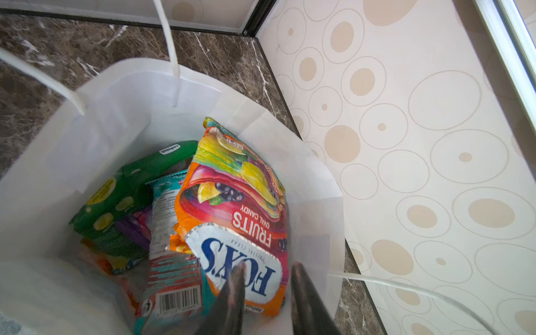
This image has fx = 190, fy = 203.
<question>If the dark green packet seen at [116, 200] were slid straight toward the multicolour fruit packet seen at [232, 203], would it move right or left across the image?</question>
<answer>right</answer>
<question>Which horizontal direction in the camera image points from the dark green packet seen at [116, 200] toward the multicolour fruit packet seen at [232, 203]: left or right?</question>
<answer>right</answer>
<question>If this image were split down the middle into two tiles, which tile would lack the teal packet seen at [171, 261], right or left?</question>
<answer>right</answer>
